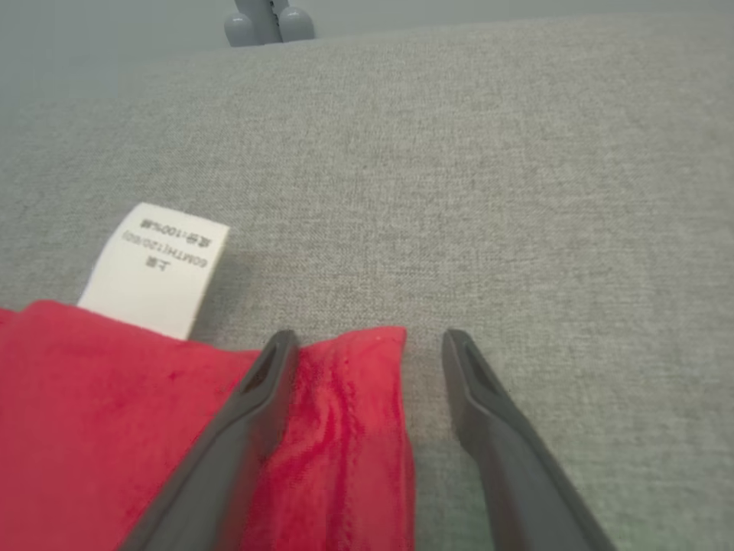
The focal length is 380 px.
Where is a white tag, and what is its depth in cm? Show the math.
Position in the image: (160, 255)
Edge pixels: (131, 324), (175, 210)
Size in pixels = √((175 − 131)² + (324 − 210)²) = 122 px
True size ≈ 3.2 cm
Distance = focal length × true size ÷ size in pixels = 380 × 3.2 ÷ 122 = 10.0 cm
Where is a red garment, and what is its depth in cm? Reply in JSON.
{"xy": [44, 404], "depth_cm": 9.2}
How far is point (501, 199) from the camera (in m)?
0.116
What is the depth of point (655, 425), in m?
0.082
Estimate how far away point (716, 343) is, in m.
0.088
